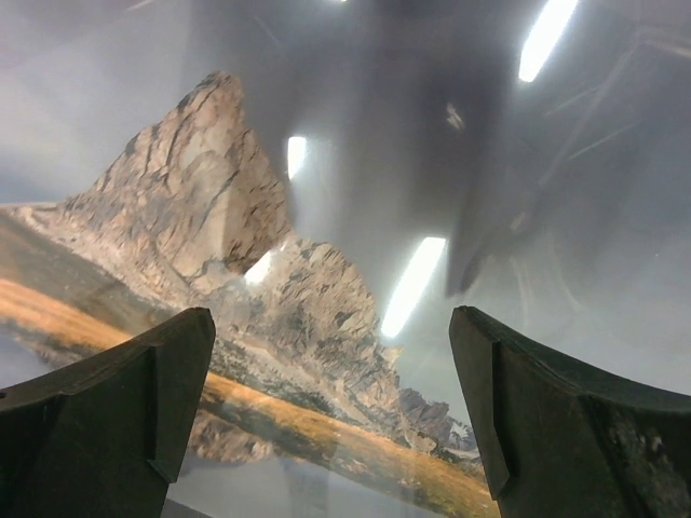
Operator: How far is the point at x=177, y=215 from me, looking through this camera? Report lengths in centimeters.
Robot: 15
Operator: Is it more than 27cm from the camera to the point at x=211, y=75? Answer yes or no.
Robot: No.
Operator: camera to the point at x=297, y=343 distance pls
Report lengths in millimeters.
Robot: 181
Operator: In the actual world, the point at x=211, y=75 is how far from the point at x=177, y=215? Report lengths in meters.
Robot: 0.05
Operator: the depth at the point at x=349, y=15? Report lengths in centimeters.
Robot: 11
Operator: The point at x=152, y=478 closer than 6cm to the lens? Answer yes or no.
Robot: No.
